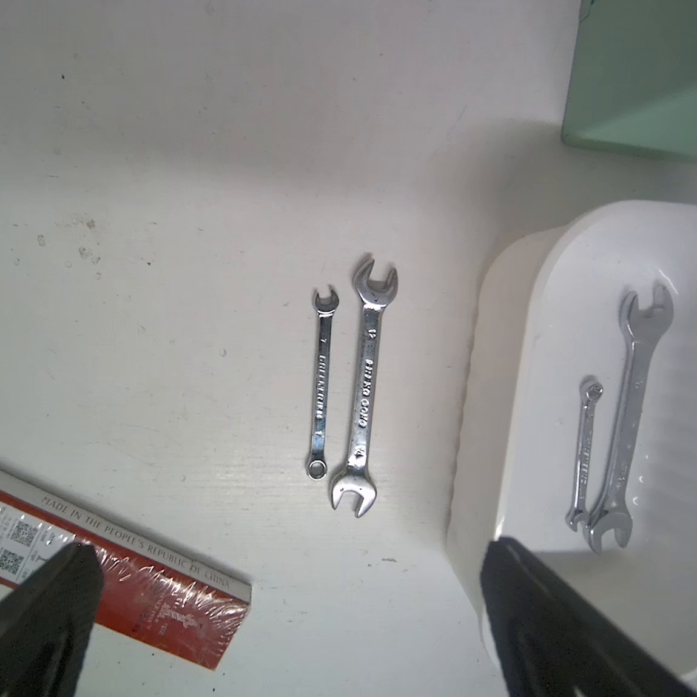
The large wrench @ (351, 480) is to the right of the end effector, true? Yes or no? Yes
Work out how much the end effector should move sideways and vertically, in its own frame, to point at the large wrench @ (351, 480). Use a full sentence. The alignment correction needed for the large wrench @ (351, 480) in the gripper frame is 1.4 in to the right and 4.4 in down.
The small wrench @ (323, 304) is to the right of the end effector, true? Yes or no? Yes
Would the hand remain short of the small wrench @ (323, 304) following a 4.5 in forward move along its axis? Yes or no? Yes
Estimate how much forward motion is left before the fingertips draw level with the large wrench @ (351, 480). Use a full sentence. To be level with the large wrench @ (351, 480), the gripper must still advance 5.1 in.
